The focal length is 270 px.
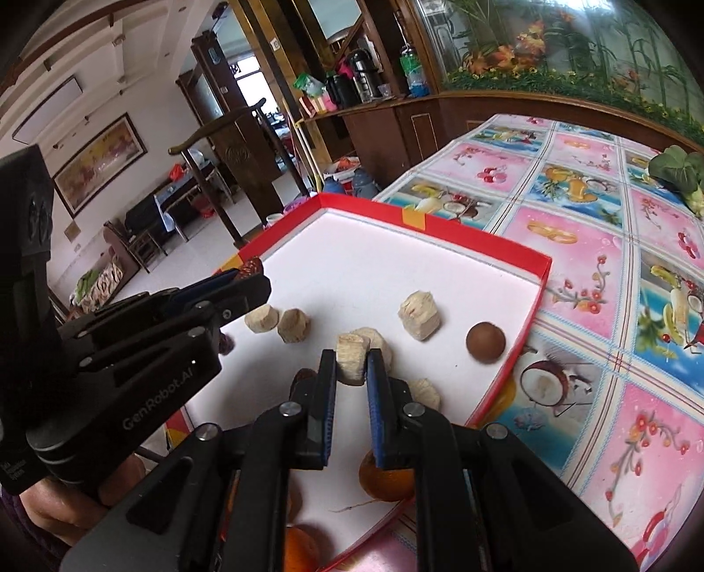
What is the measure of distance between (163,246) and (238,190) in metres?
1.438

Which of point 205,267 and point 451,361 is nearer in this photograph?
point 451,361

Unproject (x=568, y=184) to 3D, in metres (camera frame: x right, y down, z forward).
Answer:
(0.270, -0.130, 0.232)

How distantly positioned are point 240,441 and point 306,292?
0.169 meters

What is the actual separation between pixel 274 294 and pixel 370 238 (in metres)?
0.104

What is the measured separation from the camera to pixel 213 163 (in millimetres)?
3080

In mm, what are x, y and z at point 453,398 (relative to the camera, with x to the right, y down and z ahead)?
(58, 60, 134)

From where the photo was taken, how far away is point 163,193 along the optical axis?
2.743m

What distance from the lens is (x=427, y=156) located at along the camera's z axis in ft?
4.361

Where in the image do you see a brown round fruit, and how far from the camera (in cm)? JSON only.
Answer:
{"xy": [485, 342], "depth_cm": 13.3}

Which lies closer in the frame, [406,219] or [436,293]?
[436,293]

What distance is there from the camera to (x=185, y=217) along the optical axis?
3382 mm

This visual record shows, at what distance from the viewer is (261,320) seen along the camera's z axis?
0.202 metres

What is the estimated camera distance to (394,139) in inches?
51.42

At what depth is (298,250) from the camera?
10.98 inches

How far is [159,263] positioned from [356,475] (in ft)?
12.428

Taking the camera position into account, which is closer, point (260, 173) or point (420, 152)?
point (260, 173)

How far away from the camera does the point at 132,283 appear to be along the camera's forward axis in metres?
2.922
